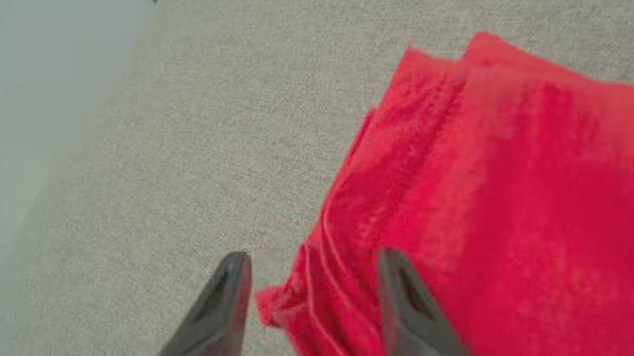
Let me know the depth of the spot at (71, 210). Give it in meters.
The camera is 0.36 m from the spot at (71, 210).
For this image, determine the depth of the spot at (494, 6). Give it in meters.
About 0.24 m from the camera.
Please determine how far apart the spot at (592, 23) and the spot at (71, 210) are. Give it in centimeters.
My estimate is 38 cm.
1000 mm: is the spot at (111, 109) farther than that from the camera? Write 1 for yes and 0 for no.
0
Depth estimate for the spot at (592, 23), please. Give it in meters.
I'd estimate 0.20 m.
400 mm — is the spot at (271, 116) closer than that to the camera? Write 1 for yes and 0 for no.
1
